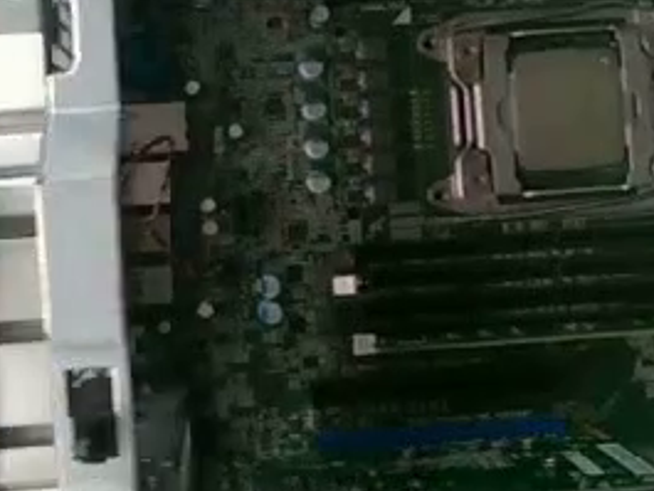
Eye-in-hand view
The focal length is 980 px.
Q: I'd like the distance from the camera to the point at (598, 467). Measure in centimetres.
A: Roughly 32 centimetres.
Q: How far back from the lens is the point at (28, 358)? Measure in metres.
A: Maybe 0.37 metres.
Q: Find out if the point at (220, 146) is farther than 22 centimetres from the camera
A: Yes
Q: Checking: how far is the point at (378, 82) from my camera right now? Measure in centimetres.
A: 36 centimetres or so.
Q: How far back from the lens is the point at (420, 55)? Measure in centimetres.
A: Estimated at 36 centimetres.
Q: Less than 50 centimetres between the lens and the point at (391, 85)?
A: Yes
